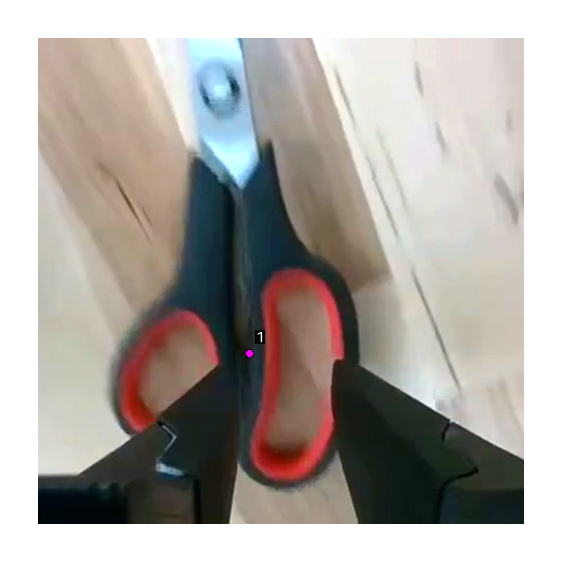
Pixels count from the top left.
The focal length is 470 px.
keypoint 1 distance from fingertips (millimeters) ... 32
